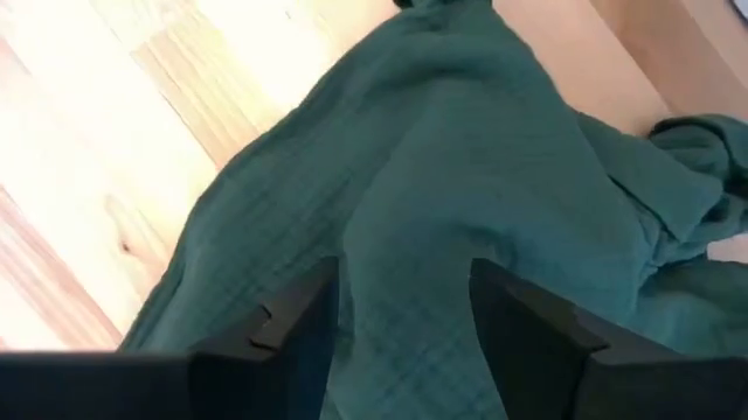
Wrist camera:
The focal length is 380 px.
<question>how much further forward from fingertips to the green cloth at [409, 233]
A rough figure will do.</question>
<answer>4cm</answer>
